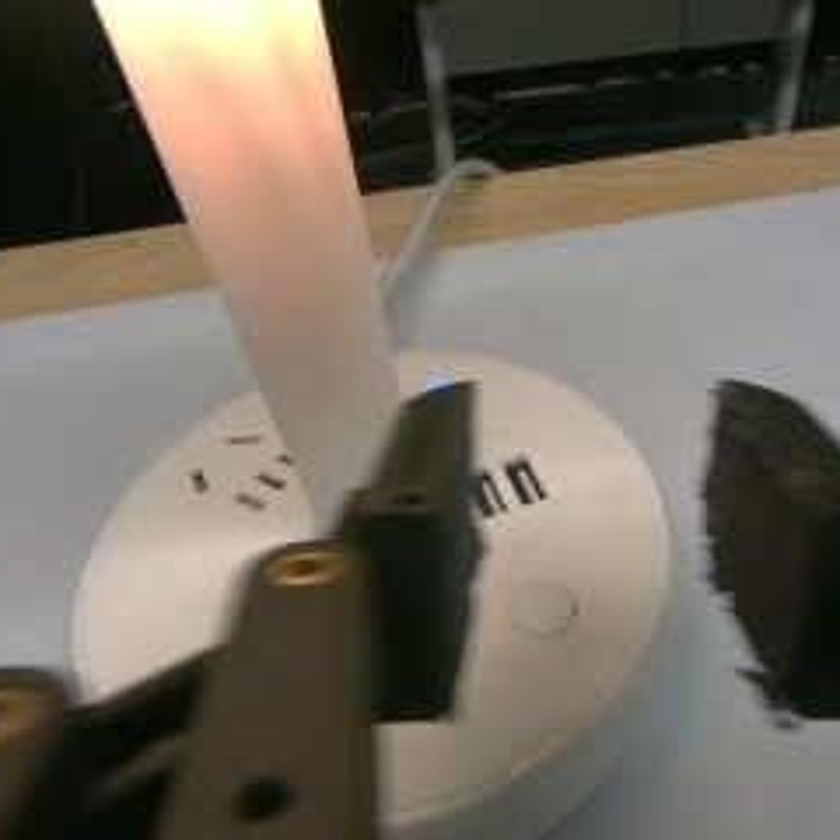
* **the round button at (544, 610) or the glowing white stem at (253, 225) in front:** The glowing white stem
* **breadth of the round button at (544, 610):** 1.2 centimeters
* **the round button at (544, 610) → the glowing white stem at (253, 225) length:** 8.1 centimeters
